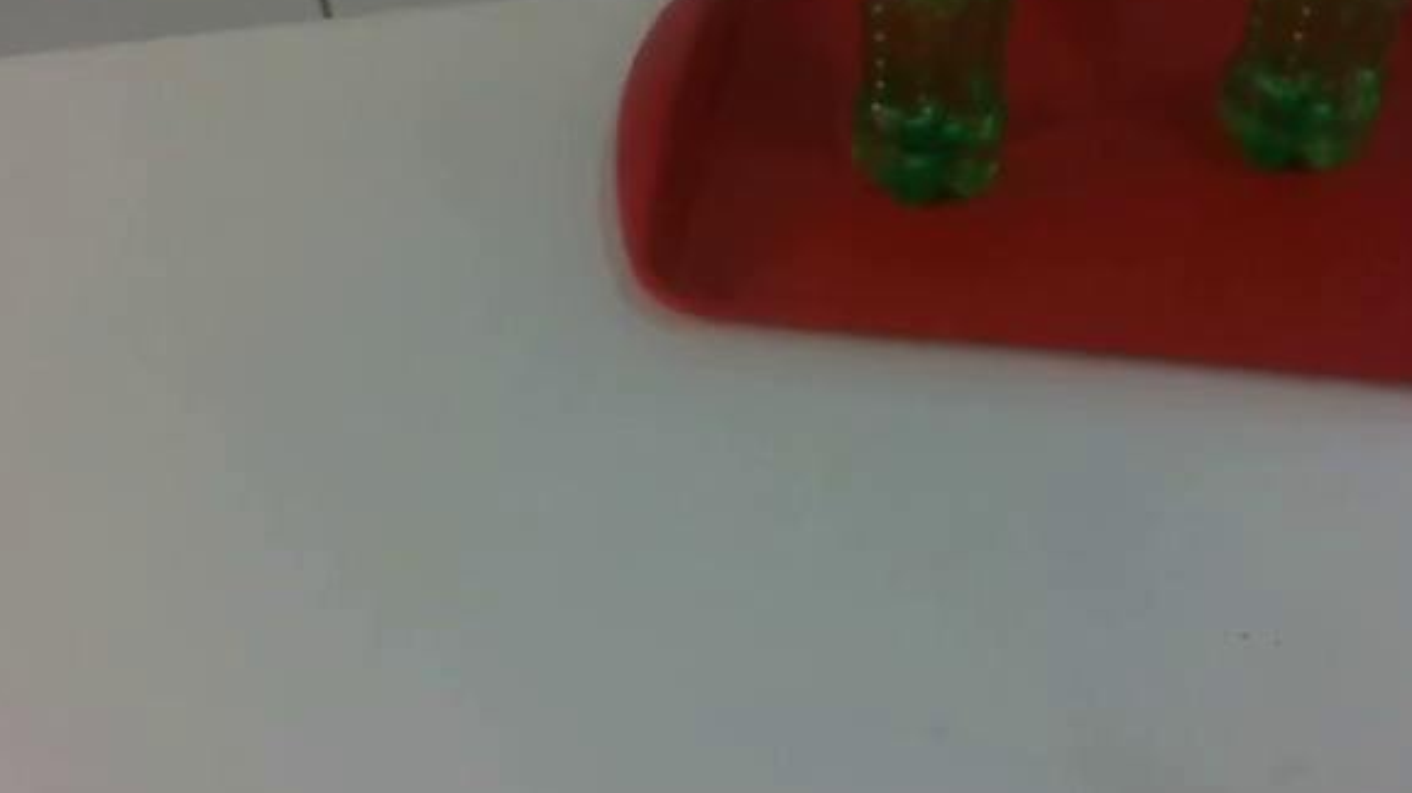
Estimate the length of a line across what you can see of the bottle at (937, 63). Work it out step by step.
Physical size ≈ 5.3 cm
Edge pixels: (868, 62), (1005, 64)
Size in pixels = √((1005 − 868)² + (64 − 62)²) = 137 px
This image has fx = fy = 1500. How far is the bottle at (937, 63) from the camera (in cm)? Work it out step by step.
Depth = focal length × physical size / size in pixels = 1500 × 5.3 / 137 = 58.0 cm
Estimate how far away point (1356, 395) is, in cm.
54.5
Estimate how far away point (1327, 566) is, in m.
0.497
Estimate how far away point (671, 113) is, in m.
0.624
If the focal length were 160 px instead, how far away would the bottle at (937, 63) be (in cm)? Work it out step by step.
Depth = focal length × physical size / size in pixels = 160 × 5.3 / 137 = 6.2 cm
